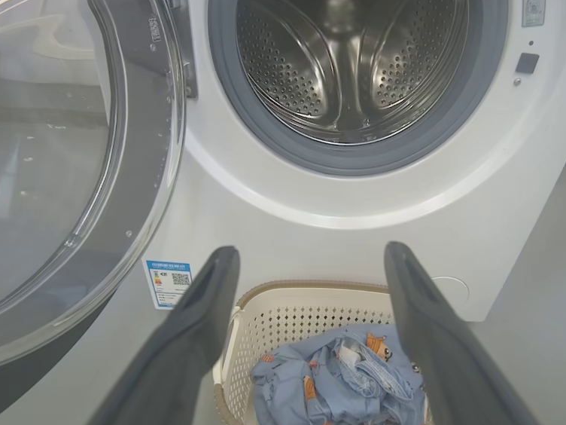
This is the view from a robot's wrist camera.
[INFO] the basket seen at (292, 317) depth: 577 millimetres.
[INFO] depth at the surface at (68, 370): 588 millimetres.
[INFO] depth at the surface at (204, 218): 530 millimetres.
